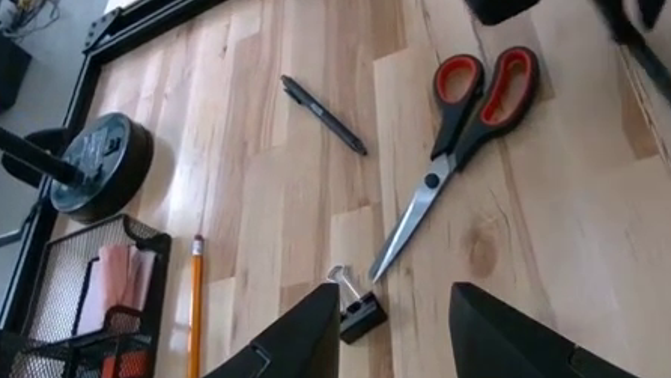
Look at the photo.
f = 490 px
The small black clip at pixel (x=360, y=315): less than 74 cm from camera? (Y/N)
Y
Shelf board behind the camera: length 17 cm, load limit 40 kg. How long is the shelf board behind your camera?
The shelf board is 17 cm long.
I'd like to know which is nearer the camera: point (x=145, y=57) or point (x=112, y=2).
point (x=145, y=57)
Check which of point (x=113, y=258) and point (x=0, y=65) is farther from the camera.
point (x=0, y=65)
Of point (x=668, y=246) and point (x=36, y=164), which is a longer way from the camera?
point (x=36, y=164)
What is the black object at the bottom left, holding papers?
A mesh desk organizer.
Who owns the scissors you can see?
I can't tell from the photo who owns them.
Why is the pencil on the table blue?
It isn't blue; it's orange.
